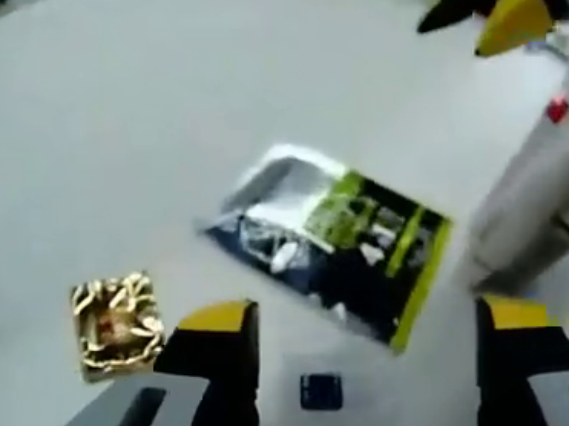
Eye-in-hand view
<question>Let me know the depth of pixel (470, 414). Tell me briefly.</question>
<answer>Roughly 14.7 cm.</answer>
<question>Find the depth of pixel (144, 65). Tell me briefly.</question>
<answer>Depth: 34.5 cm.</answer>
<question>How far is pixel (256, 250) away from pixel (141, 126)? Tell me briefly.</question>
<answer>About 16.8 cm.</answer>
<question>For the log: distance between pixel (470, 414) and pixel (414, 282)? Tell me briefly.</question>
<answer>Approximately 9.9 cm.</answer>
<question>Range to pixel (256, 250)? Tell me briefly.</question>
<answer>Depth: 21.3 cm.</answer>
<question>Guess how far pixel (155, 147) is from the lens. Tell me briefly.</question>
<answer>26.4 cm.</answer>
<question>camera to pixel (474, 270) distance pls
Tell me briefly.</question>
<answer>It's 18.5 cm away.</answer>
<question>the camera and pixel (141, 126) less than 56 cm apart? Return a boolean.</question>
<answer>true</answer>
